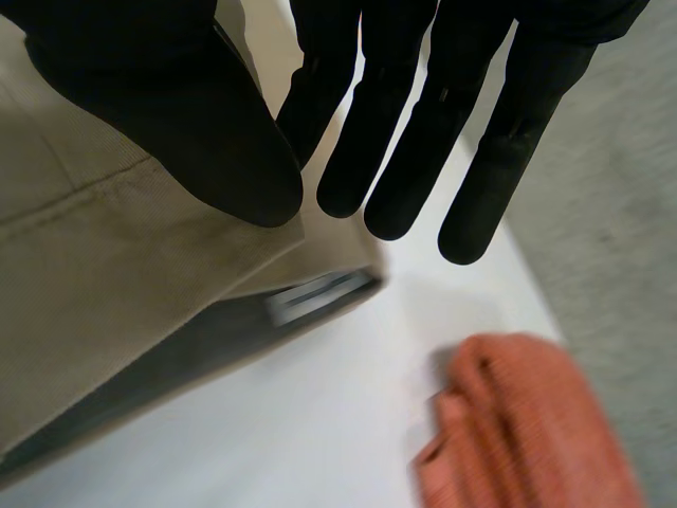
Distance of the surface at 327,88 from the lens? Round it. ~13 centimeters.
Range to the surface at 333,388? Round it. ~24 centimeters.
Give me the range from the camera to the surface at 532,182. Round it. ~58 centimeters.
